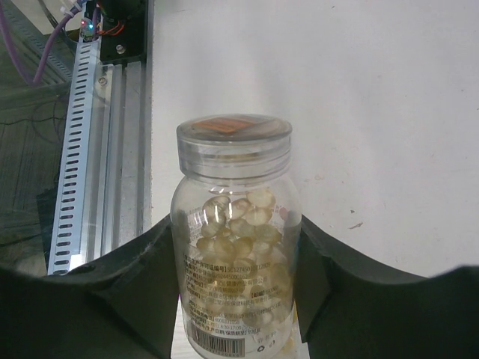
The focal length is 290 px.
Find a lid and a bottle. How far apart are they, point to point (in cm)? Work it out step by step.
Lid: pixel (221, 146), depth ≈ 8.6 cm
Bottle: pixel (235, 215), depth ≈ 9.3 cm
Difference in the image plane ≈ 2.1 cm
Depth difference = 9.3 − 8.6 = 0.7 cm
Total distance = √(difference in the image plane² + depth difference²) = √(2.1² + 0.7²) = 2.2 cm
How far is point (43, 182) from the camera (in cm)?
77.3
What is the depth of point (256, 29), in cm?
42.5
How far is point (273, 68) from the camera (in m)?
0.398
